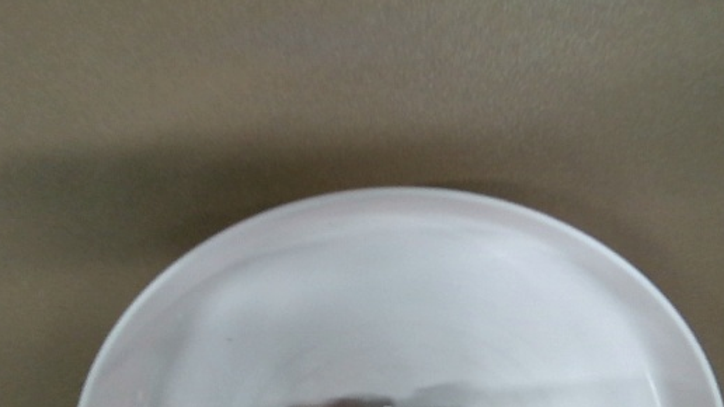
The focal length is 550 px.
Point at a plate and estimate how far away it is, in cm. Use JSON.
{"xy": [463, 309], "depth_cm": 14.5}
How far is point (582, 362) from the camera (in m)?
0.150
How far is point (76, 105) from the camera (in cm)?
13.3
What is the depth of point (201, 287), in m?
0.133
